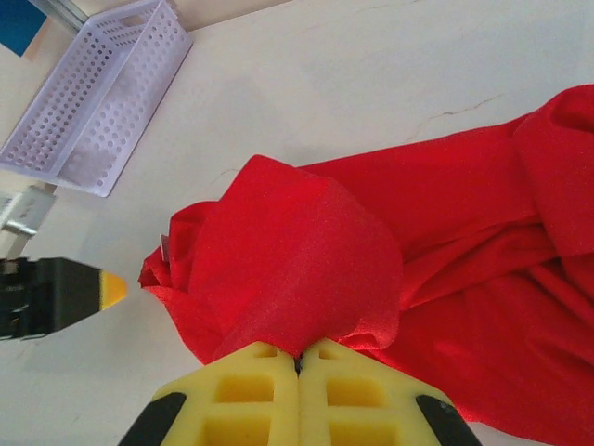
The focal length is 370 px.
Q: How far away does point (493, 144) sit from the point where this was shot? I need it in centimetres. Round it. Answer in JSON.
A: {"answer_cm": 24}
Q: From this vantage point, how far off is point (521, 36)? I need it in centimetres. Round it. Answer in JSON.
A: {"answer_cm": 33}
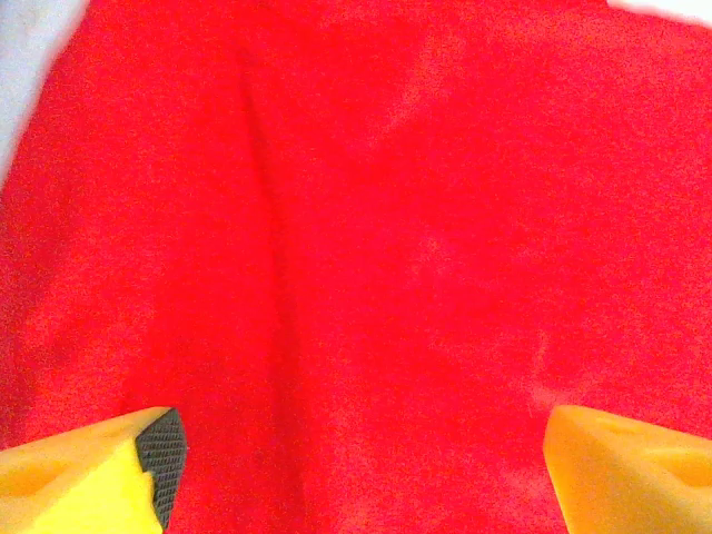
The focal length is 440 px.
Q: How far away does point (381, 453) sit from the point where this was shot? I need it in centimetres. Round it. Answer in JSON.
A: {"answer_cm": 19}
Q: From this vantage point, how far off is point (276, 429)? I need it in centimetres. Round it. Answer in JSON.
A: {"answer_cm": 18}
